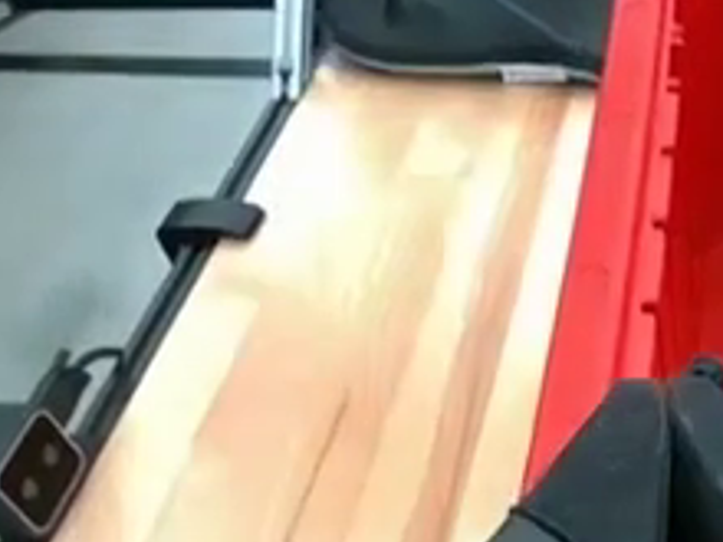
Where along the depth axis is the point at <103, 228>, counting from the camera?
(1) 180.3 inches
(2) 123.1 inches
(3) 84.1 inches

3

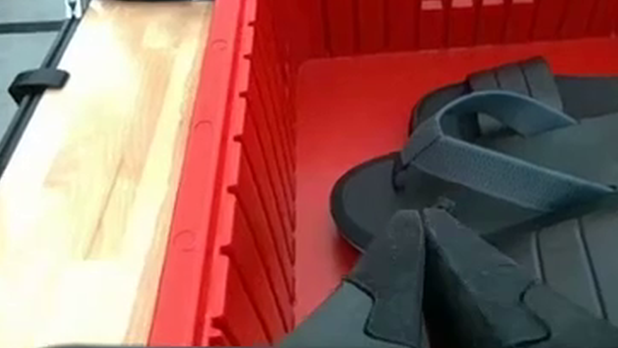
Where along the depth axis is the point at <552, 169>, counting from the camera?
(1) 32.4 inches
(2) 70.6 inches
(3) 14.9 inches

3

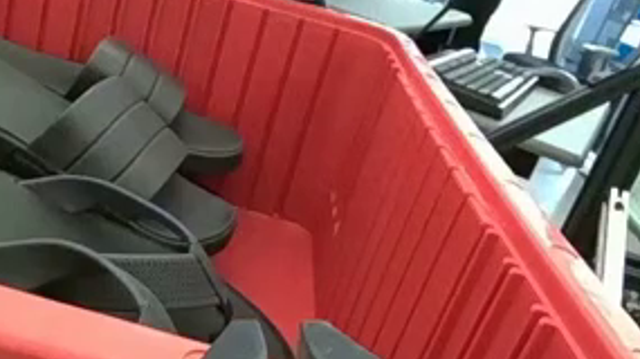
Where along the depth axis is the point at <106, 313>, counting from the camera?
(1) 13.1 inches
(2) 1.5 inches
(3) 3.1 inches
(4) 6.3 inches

1

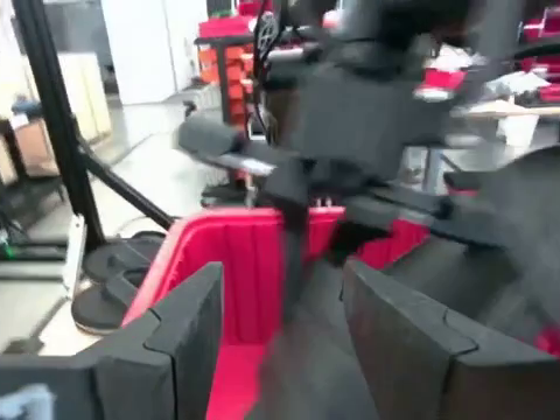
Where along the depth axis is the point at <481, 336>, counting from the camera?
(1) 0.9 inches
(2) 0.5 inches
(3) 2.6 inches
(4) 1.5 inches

3

